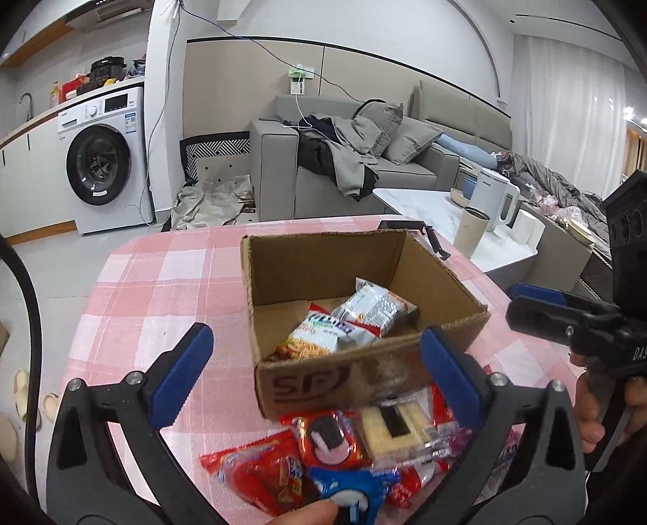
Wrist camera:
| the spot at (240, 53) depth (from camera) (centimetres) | 138.5 |
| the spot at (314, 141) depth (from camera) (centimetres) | 123.2 |
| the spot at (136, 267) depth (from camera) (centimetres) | 34.5 |
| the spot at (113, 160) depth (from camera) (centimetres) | 104.3 |
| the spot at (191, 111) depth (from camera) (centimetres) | 153.0 |
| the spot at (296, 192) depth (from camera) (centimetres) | 131.9 |
